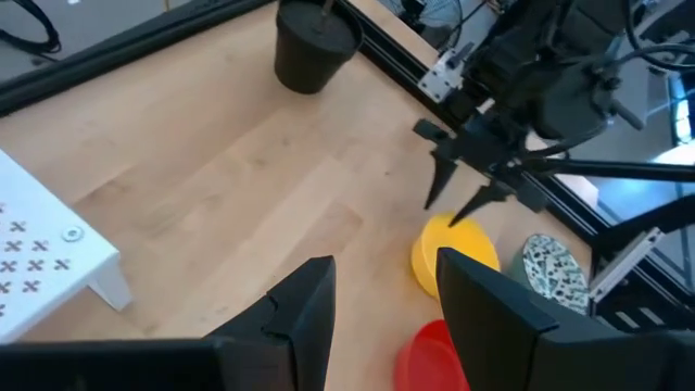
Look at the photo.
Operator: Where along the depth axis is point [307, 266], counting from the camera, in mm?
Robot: Estimated at 93 millimetres.
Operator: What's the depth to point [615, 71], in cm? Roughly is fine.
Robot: 32 centimetres.
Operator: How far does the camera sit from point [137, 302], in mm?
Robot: The camera is 312 millimetres from point [137, 302].
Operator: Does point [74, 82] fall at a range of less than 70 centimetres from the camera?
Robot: yes
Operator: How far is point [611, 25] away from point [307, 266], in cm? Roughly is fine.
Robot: Around 42 centimetres.
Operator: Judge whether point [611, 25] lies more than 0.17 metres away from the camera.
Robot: yes
